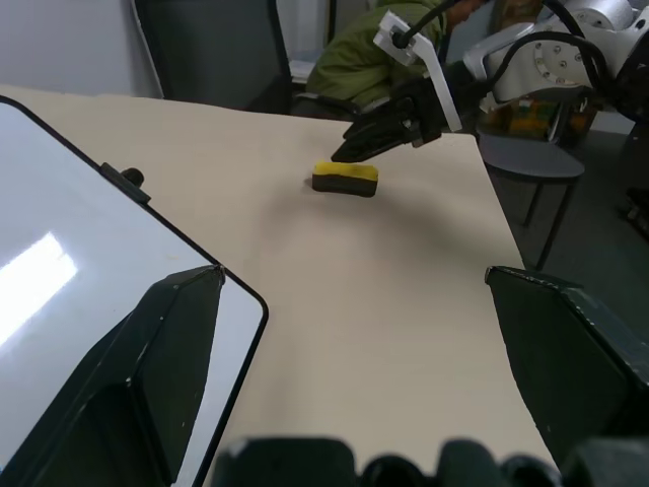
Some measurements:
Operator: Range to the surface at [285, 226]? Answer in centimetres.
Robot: Approximately 33.8 centimetres.
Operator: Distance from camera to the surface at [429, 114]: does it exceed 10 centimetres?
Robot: yes
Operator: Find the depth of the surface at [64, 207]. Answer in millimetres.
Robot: It's 187 millimetres away.
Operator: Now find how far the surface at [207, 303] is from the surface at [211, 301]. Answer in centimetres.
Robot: Around 0.3 centimetres, point to point.
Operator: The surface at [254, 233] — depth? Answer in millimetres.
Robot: The surface at [254, 233] sits about 328 millimetres away.
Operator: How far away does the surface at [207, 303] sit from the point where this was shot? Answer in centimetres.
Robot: Looks like 9.2 centimetres.
